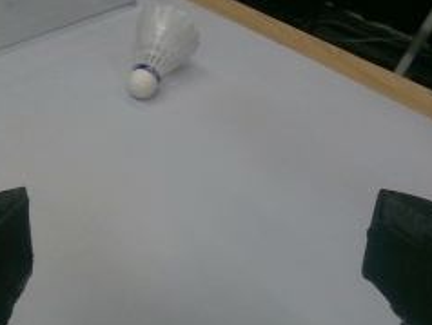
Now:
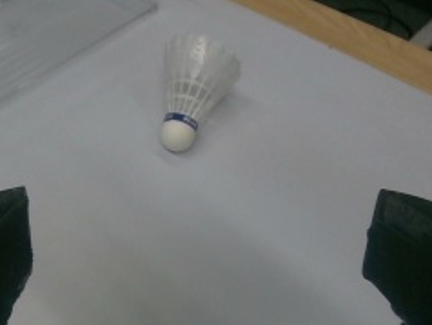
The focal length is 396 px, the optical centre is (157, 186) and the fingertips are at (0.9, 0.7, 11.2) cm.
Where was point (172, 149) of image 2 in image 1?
[138, 96]
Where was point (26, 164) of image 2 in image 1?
[11, 99]
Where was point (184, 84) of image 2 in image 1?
[150, 43]
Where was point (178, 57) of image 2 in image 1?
[147, 22]
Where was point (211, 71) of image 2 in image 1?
[173, 35]
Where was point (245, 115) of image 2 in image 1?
[202, 80]
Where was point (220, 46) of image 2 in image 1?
[182, 15]
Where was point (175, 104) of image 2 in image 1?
[141, 58]
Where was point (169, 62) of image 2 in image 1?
[139, 29]
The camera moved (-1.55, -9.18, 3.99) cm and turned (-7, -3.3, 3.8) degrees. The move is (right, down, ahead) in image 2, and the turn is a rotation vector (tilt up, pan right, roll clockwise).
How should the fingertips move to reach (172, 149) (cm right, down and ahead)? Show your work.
In image 1: (138, 96)
Lens distortion: small
Corrected for the turn = (138, 96) rotated by (7, 3.3, -3.8) degrees = (153, 44)
Shift in y = 44 - 149 = -105 px
Pixels from centre = 44 - 186 = -142 px
Depth = (focal length * move down - pixels from centre * move ahead) / shift = (396 * (-9.18) - (-142) * 3.99) / (-105) = (-3635.28 - (-566.58)) / (-105) = -3068.7 / (-105) = 29.2 cm
Right of the camera = (x - centre x) * depth / focal length = (172 - 157) * 29.2 / 396 = 1.1 cm
Down from the camera = (y - centre y) * depth / focal length = (149 - 186) * 29.2 / 396 = -2.7 cm
Offset = (right, down, depth) - fingertips = (1.1, -2.7, 29.2) - (0.9, 0.7, 11.2) = (0.2, -3.4, 18.0) cm
Would the fingertips close on that exact spot? no
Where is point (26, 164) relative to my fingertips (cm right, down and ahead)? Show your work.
In image 1: (11, 99)
Lens distortion: small
Corrected for the turn = (11, 99) rotated by (7, 3.3, -3.8) degrees = (25, 58)
Shift in y = 58 - 164 = -106 px
Pixels from centre = 58 - 186 = -128 px
Depth = (focal length * move down - pixels from centre * move ahead) / shift = (396 * (-9.18) - (-128) * 3.99) / (-106) = (-3635.28 - (-510.72)) / (-106) = -3124.56 / (-106) = 29.5 cm
Right of the camera = (x - centre x) * depth / focal length = (26 - 157) * 29.5 / 396 = -9.8 cm
Down from the camera = (y - centre y) * depth / focal length = (164 - 186) * 29.5 / 396 = -1.6 cm
Offset = (right, down, depth) - fingertips = (-9.8, -1.6, 29.5) - (0.9, 0.7, 11.2) = (-10.7, -2.3, 18.3) cm
Would the fingertips close on that exact spot? no
